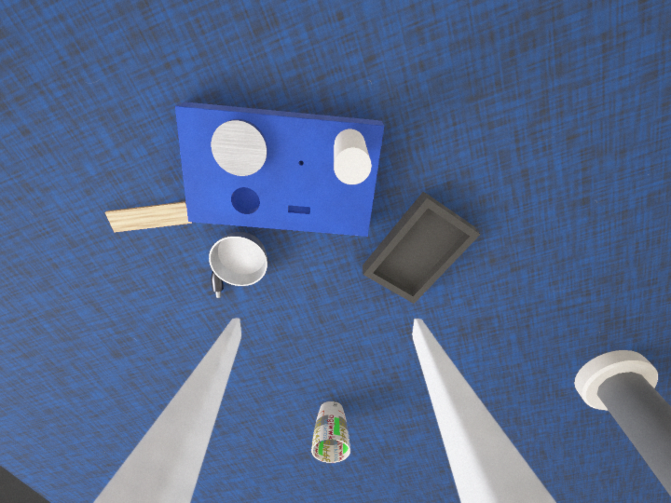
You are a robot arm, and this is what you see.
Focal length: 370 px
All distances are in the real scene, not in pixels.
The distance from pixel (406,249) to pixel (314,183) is 12 cm.
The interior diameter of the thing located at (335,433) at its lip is 5 cm.
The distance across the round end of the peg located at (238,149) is 5 cm.
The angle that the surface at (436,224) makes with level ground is 0 deg.
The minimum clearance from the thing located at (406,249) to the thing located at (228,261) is 10 cm.
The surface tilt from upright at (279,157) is 90 deg.
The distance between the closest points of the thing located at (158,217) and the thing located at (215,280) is 6 cm.
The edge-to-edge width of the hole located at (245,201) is 3 cm.
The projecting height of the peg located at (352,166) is 6 cm.
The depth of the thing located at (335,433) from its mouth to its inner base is 6 cm.
